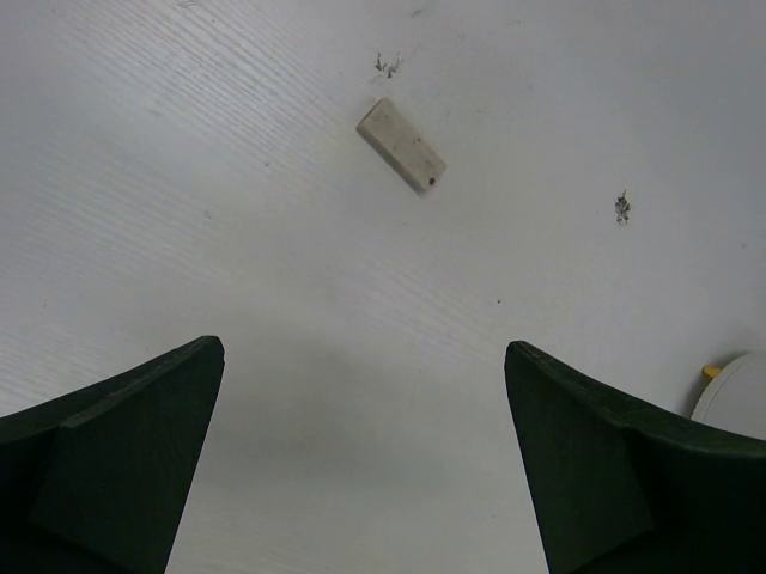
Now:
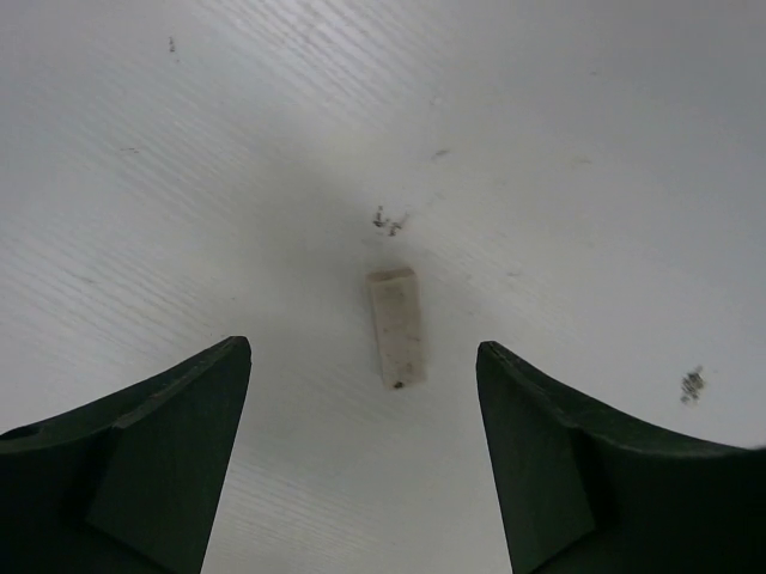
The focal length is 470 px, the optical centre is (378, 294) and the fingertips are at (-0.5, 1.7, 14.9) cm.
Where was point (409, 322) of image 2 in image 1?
[405, 132]
